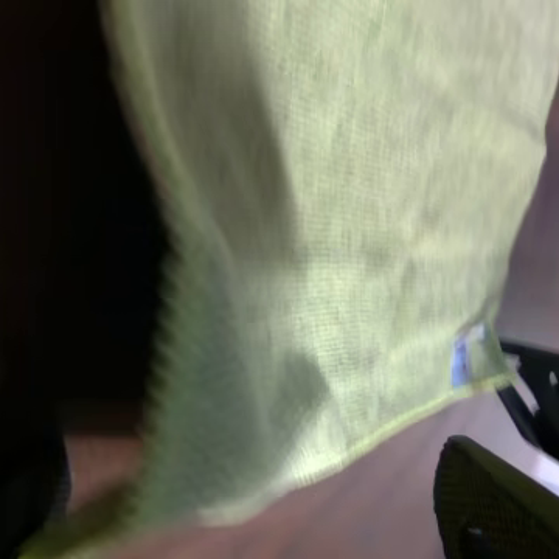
To center on the lime-green cloth located at (337, 118), the arm must translate right.
Projected onto the approach axis, the distance from the fingertips to the lime-green cloth located at (337, 118) comes to 6 cm.
Seen from the wrist camera, the lime-green cloth located at (337, 118) sits off the gripper axis vertically, at 5 cm up.
